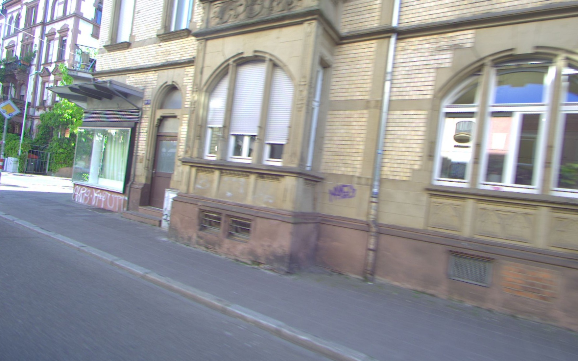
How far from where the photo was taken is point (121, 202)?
34.5 feet

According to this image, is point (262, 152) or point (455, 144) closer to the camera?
point (262, 152)

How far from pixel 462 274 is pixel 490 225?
0.90m

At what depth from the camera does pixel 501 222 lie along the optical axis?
16.6ft

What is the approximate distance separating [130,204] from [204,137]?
4411 millimetres

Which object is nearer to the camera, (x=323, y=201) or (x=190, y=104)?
(x=323, y=201)

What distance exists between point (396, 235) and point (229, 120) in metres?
4.13

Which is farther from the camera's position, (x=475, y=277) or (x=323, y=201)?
(x=323, y=201)

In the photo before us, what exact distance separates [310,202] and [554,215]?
4.00 meters

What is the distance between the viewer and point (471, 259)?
5213 mm

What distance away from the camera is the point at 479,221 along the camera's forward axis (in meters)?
5.24

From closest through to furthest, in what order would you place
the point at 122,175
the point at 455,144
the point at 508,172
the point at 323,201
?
1. the point at 508,172
2. the point at 323,201
3. the point at 455,144
4. the point at 122,175

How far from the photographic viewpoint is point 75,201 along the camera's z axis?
12.0 meters

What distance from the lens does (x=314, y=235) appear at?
6477 millimetres

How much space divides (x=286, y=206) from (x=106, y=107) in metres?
9.06

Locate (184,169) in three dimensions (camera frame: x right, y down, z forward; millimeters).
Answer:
(-2358, -232, 7458)

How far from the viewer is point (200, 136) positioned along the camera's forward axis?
743cm

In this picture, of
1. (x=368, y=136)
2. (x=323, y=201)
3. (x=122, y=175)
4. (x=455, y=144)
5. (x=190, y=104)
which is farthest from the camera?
(x=122, y=175)

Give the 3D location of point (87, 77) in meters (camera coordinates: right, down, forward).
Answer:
(-7.49, -3.69, 12.47)

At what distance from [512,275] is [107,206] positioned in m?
11.2

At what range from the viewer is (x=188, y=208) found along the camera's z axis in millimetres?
7152

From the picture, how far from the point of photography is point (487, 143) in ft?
18.2

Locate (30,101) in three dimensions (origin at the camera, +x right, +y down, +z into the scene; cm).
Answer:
(-2272, -671, 2955)
